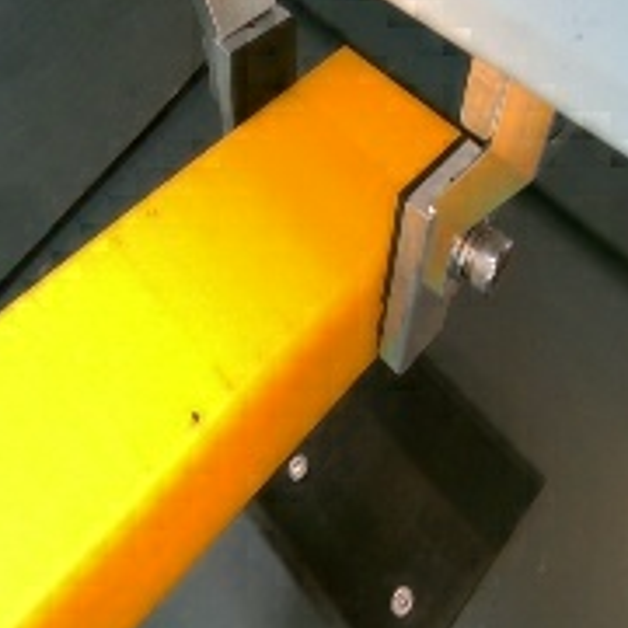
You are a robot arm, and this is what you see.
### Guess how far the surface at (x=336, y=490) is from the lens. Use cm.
Around 29.4 centimeters

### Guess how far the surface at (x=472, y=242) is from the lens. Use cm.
Around 11.3 centimeters

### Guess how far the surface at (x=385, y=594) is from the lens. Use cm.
Around 27.2 centimeters

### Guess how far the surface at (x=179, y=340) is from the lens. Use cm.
Around 10.7 centimeters

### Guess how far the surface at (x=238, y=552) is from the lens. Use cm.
Around 29.7 centimeters

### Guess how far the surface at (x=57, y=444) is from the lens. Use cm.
Around 9.4 centimeters

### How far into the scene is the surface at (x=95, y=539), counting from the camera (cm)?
Around 8.6 centimeters

